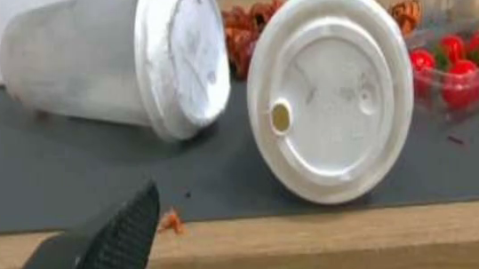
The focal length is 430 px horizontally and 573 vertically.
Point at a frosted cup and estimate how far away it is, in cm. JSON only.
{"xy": [131, 53], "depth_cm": 25.3}
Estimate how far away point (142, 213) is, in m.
0.10
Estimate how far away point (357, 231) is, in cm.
23.6
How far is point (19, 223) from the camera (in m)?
0.24
